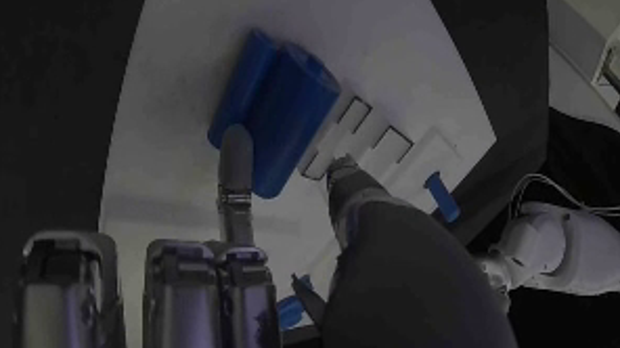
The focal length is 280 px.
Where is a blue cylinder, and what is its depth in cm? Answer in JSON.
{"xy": [298, 93], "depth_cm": 11.8}
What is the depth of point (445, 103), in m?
0.21
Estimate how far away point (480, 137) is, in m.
0.28
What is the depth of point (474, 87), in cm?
21.3
